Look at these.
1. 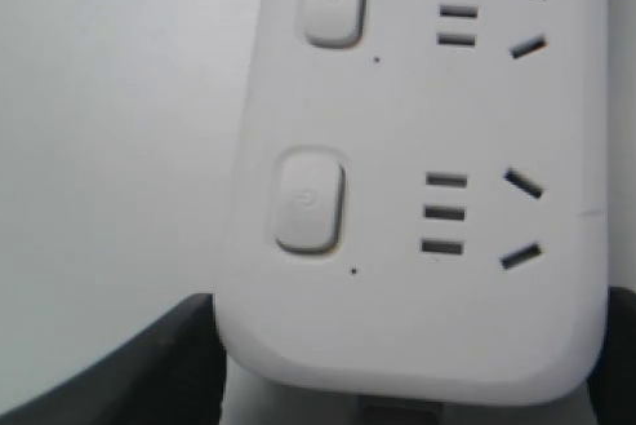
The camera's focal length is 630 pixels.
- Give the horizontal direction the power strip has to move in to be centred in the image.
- Left.
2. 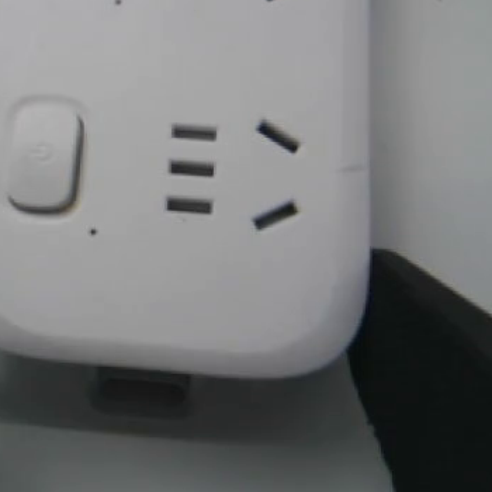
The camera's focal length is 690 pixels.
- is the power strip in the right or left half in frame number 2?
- Left.
